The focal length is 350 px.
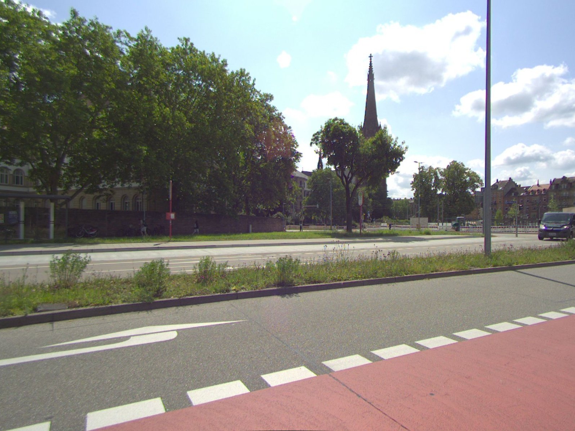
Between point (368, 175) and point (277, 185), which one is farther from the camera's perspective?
point (277, 185)

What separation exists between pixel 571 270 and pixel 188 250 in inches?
587

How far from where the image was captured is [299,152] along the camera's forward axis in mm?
46613

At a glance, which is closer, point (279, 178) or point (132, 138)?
point (132, 138)

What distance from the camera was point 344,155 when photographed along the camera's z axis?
3339cm

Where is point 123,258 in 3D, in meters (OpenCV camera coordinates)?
(-6.41, 1.61, 13.92)

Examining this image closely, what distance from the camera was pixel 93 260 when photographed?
13.2m

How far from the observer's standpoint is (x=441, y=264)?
9803mm

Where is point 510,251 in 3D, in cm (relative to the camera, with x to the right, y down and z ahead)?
(731, 115, 1155)

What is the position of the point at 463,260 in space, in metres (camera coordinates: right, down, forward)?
(5.37, 1.31, 10.75)

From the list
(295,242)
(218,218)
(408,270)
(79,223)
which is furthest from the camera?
(218,218)

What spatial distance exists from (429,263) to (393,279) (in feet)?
6.22

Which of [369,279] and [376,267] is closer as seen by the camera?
[369,279]

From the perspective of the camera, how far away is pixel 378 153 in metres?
32.8

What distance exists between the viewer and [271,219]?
5547 cm

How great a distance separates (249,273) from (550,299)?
230 inches

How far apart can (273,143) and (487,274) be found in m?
39.9

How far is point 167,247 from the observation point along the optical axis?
60.9ft

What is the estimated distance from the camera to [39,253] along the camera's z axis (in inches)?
602

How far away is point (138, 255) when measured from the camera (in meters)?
14.9

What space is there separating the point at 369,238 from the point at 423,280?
17.6 metres

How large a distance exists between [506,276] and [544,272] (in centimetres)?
171

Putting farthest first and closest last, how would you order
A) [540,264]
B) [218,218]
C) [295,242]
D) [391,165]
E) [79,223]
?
[218,218] → [391,165] → [79,223] → [295,242] → [540,264]
